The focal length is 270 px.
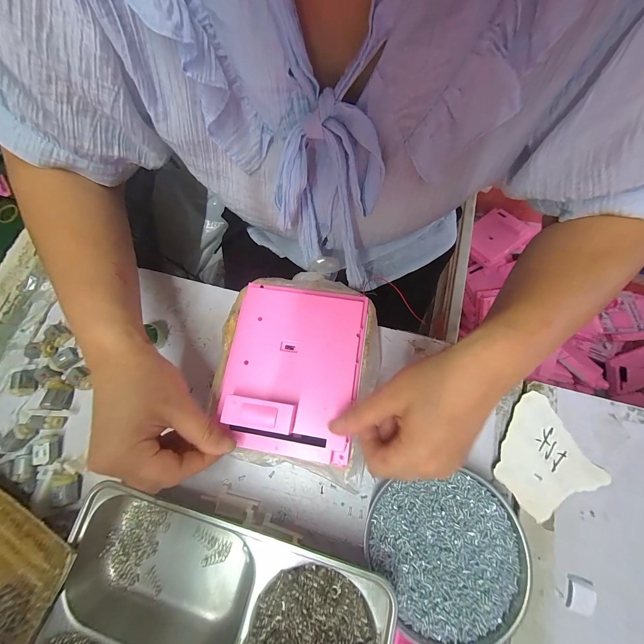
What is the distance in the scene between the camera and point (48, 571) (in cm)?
22.9

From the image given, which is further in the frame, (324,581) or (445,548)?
(445,548)

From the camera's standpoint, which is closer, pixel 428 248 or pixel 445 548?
pixel 445 548

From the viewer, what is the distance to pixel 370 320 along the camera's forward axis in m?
0.28

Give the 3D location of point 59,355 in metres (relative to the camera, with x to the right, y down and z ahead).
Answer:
(-0.305, 0.039, 0.316)

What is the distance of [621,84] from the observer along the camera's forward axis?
0.500ft

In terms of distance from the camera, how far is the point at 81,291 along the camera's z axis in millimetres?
222

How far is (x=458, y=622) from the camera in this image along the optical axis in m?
0.23

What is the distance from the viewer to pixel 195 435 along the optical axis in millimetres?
211

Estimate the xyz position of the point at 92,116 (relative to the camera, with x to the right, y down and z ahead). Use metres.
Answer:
(-0.185, -0.166, 0.219)

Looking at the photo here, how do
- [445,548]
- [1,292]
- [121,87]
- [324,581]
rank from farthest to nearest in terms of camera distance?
[1,292] > [445,548] > [324,581] > [121,87]

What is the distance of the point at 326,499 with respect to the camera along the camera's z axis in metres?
0.28

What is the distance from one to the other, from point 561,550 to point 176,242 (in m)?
0.96

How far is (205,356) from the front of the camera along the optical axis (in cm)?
32.1

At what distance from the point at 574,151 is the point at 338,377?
247 mm

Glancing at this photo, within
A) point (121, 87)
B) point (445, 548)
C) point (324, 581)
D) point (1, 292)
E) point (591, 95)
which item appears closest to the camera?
point (591, 95)

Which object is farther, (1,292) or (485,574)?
(1,292)

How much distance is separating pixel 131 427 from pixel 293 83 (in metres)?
0.25

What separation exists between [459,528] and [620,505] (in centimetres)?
15.0

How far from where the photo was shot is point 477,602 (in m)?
0.23

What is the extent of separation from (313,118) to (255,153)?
64mm

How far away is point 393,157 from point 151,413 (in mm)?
261

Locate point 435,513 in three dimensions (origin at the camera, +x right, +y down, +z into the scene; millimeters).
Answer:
(107, 180, 255)
